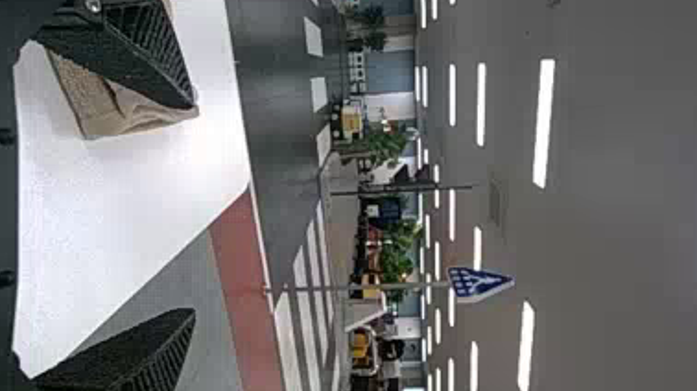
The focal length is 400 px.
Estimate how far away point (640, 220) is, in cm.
257.7
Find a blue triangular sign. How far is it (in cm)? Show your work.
Position in the image: (478, 284)
Endpoints: (452, 284), (513, 284)
Size in pixels = 513 - 452 = 61 px
Real size: about 46.7 cm
Depth = focal length * real size / size in pixels = 400 * 46.7 / 61 = 306.2 cm
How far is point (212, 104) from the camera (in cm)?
51.7
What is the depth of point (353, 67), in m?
14.43
